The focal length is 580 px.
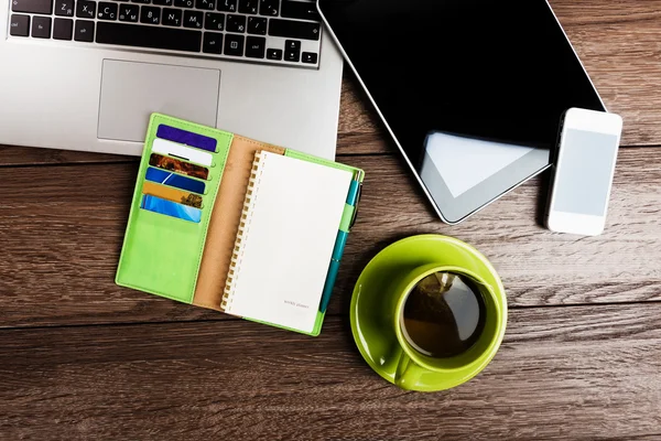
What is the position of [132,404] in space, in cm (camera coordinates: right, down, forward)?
(-21, 20, 63)

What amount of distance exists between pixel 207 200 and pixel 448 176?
0.25 metres

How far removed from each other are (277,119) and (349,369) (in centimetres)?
28

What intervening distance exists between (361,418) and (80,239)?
0.36m

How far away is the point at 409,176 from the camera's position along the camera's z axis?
2.04ft

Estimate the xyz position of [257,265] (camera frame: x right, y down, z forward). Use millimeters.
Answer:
(-77, 47, 612)

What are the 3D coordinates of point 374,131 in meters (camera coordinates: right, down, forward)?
(0.05, -0.09, 0.62)

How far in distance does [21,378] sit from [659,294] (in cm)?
69

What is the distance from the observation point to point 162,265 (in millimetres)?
614

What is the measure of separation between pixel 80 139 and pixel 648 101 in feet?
1.94

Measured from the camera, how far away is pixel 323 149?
0.60m

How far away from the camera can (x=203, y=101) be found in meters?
0.59

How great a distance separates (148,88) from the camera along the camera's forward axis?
59cm

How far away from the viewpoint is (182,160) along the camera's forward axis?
0.61m

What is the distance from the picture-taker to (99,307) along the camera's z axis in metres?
0.63

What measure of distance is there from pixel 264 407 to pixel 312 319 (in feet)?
0.37

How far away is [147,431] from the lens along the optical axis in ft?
2.06

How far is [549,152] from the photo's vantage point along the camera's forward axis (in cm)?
60
